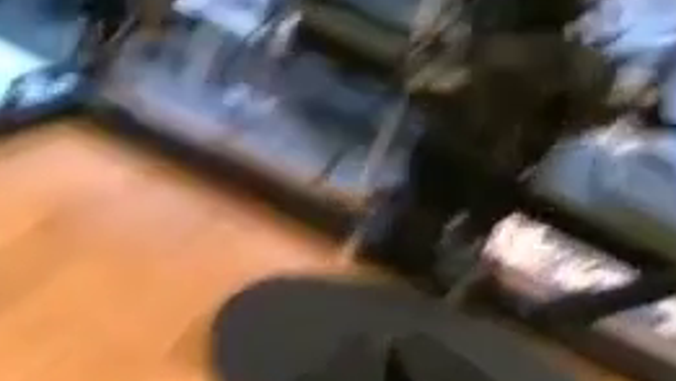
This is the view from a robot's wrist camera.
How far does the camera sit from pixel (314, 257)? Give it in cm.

75.9

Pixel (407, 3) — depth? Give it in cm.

124.2

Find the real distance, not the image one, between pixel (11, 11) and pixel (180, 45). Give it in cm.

120.6

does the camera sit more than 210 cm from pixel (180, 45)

Yep

